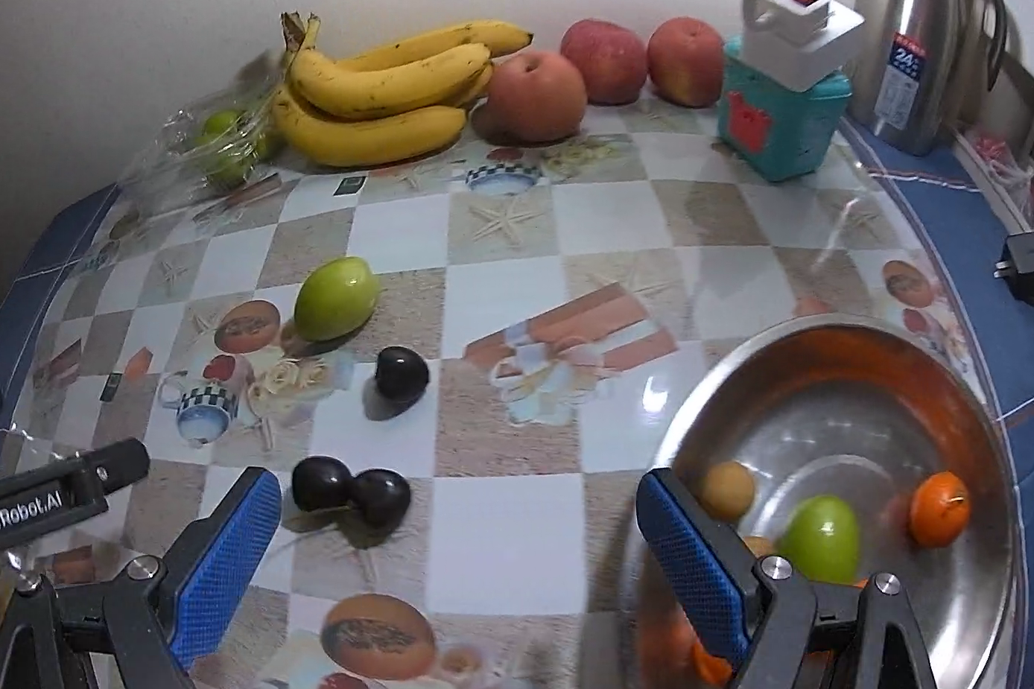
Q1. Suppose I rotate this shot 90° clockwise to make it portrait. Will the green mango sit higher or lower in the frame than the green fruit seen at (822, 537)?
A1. higher

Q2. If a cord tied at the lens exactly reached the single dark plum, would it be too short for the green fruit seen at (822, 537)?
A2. no

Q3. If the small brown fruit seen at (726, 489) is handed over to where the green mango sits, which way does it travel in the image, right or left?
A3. left

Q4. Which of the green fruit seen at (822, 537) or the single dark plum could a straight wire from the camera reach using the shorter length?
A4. the green fruit

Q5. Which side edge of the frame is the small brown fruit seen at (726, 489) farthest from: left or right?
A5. left

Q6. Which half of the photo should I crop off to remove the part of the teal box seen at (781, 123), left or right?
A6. right

